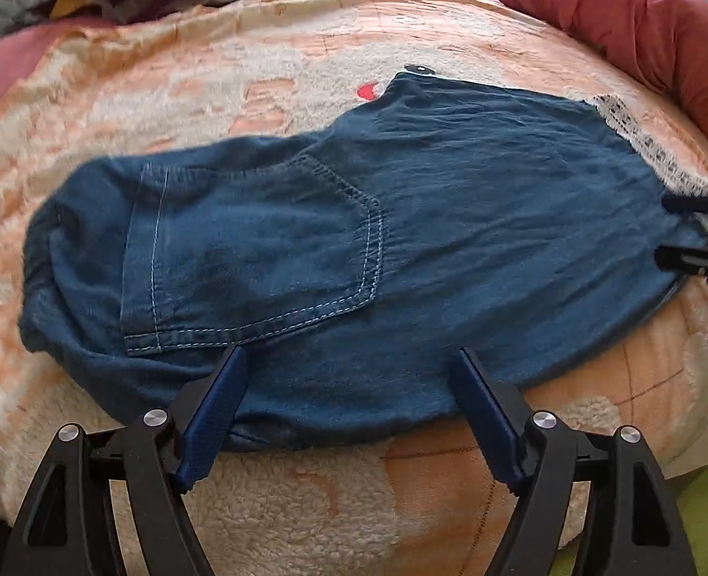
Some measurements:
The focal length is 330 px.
**So which is further, pixel 344,177 or pixel 391,519?**
pixel 344,177

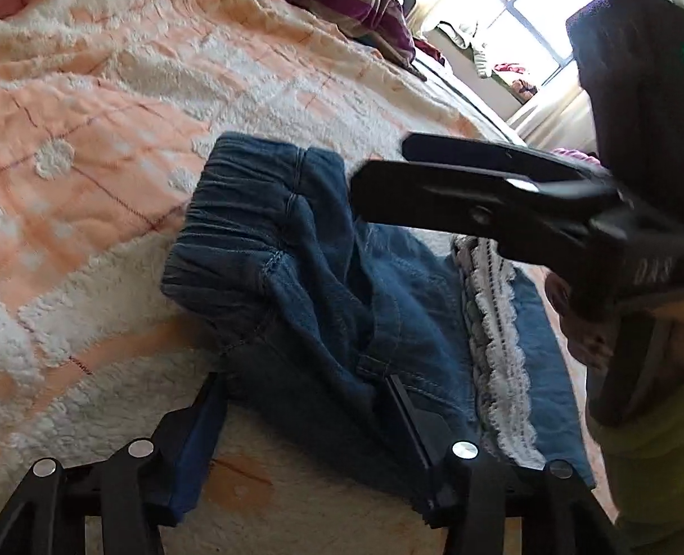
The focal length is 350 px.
**So which is further, pixel 213,245 or pixel 363,271?**
pixel 363,271

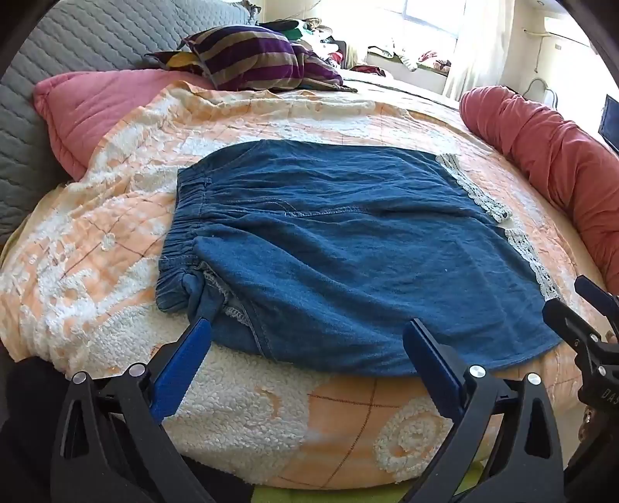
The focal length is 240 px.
**So which is further, pixel 427,219 or pixel 264,416?**
pixel 427,219

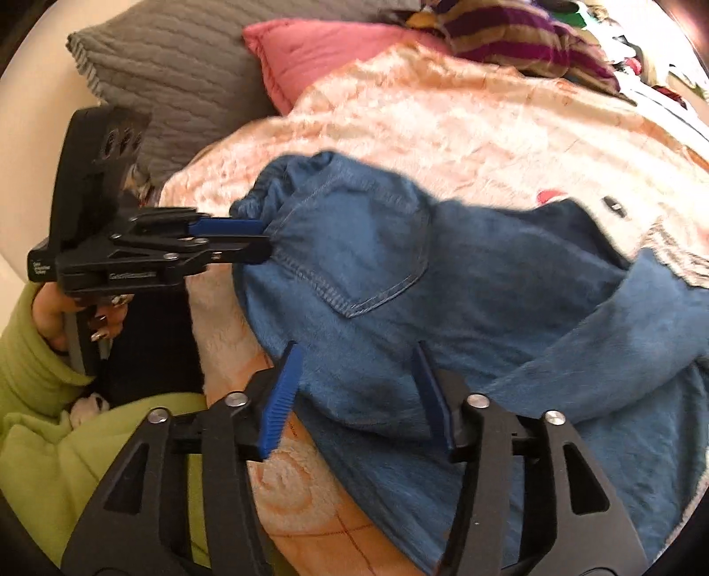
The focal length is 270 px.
**So which is further, pixel 550,361 or pixel 493,149?**
pixel 493,149

